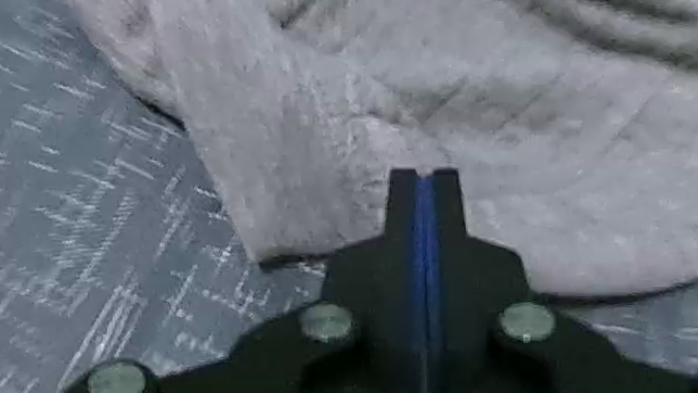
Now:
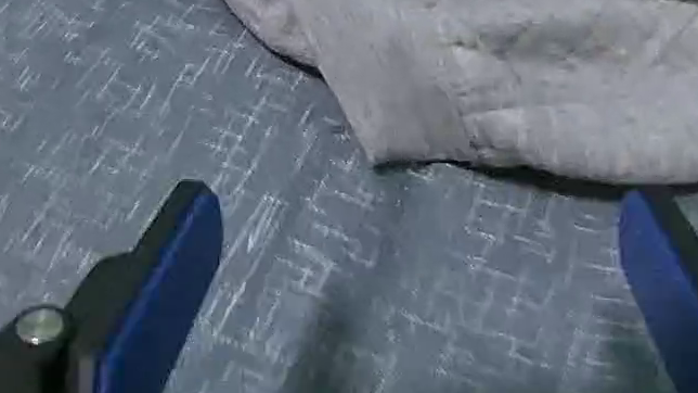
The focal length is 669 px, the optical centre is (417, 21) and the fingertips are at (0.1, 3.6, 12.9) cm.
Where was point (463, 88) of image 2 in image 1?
[376, 176]
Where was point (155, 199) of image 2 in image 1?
out of view
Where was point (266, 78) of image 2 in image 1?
[124, 131]
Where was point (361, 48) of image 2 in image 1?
[243, 113]
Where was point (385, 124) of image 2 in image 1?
[273, 214]
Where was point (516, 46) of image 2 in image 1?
[445, 109]
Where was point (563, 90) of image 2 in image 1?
[504, 176]
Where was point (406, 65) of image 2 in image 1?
[304, 140]
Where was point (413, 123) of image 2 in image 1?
[311, 214]
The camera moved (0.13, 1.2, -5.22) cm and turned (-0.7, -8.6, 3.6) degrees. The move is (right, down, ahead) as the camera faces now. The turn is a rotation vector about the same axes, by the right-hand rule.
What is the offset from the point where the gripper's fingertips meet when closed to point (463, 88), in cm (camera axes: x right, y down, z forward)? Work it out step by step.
Match in image 1: (376, 176)
Lens distortion: small
Corrected for the turn = (376, 176) rotated by (0.7, 8.6, -3.6) degrees = (486, 167)
Shift in y = 167 − 88 = 79 px
Pixels from centre = 167 − 21 = 146 px
Depth = (focal length × move down − pixels from centre × move ahead) / shift = (669 × 1.2 − 146 × (-5.22)) / 79 = (802.8 − (-762.12)) / 79 = 1564.92 / 79 = 19.8 cm
Right of the camera = (x − centre x) × depth / focal length = (463 − 417) × 19.8 / 669 = 1.4 cm
Down from the camera = (y − centre y) × depth / focal length = (88 − 21) × 19.8 / 669 = 2.0 cm
Offset = (right, down, depth) − fingertips = (1.4, 2.0, 19.8) − (0.1, 3.6, 12.9) = (1.3, -1.6, 6.9) cm
Between the fingers? no
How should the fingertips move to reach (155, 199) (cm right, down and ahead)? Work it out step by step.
Match in image 1: out of view, so can't triangulate
Depth by eye ≈ 19.5 cm
Right of the camera ≈ -8.3 cm
Down from the camera ≈ 5.6 cm
Offset = (right, down, depth) − fingertips = (-8.3, 5.6, 19.5) − (0.1, 3.6, 12.9) = (-8.4, 2.0, 6.6) cm
Between the fingers? no
